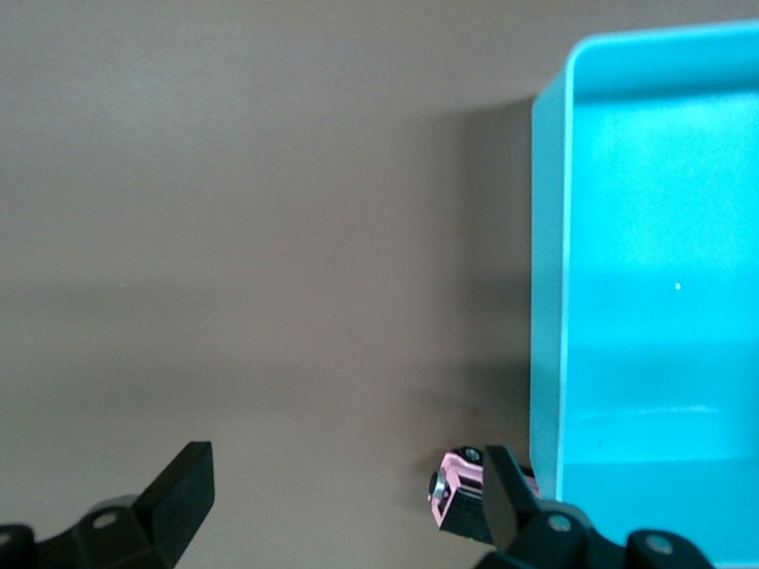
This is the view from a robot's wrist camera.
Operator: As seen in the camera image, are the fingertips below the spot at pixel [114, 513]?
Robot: no
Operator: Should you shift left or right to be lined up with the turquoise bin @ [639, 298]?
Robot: right
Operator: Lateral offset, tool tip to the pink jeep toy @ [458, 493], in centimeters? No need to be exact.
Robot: right: 7
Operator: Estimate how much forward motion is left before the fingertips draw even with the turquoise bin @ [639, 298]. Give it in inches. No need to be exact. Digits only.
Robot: 7
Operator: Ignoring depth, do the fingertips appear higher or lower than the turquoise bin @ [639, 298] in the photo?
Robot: lower
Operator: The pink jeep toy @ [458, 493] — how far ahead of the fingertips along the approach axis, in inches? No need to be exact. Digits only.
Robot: 6
